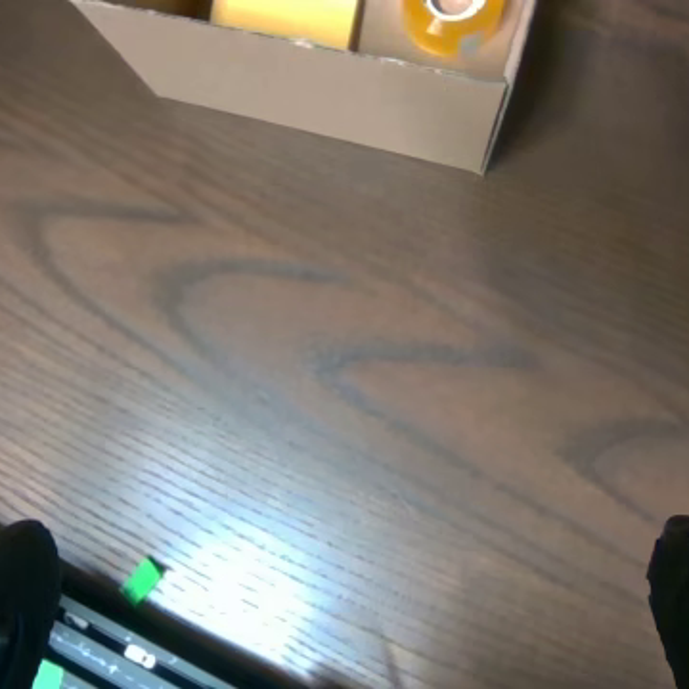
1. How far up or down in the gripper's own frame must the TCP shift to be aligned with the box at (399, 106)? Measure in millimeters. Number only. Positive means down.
-52
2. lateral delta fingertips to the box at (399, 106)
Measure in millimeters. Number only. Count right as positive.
23
